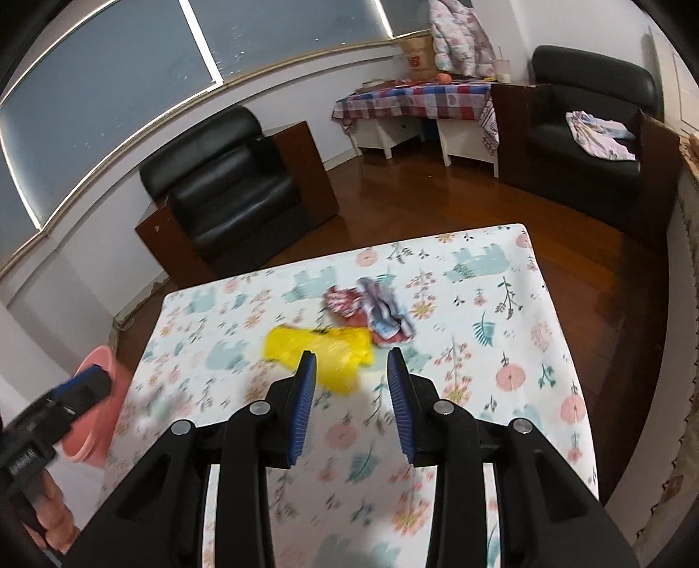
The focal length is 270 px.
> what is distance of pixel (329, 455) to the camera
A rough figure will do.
About 16 cm.
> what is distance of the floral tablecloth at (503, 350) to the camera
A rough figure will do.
About 18 cm.
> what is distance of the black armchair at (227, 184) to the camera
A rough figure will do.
About 134 cm.
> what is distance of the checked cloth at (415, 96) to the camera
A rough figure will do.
About 122 cm.
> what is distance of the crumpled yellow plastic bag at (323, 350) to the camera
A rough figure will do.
About 20 cm.
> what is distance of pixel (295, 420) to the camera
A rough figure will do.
About 7 cm.
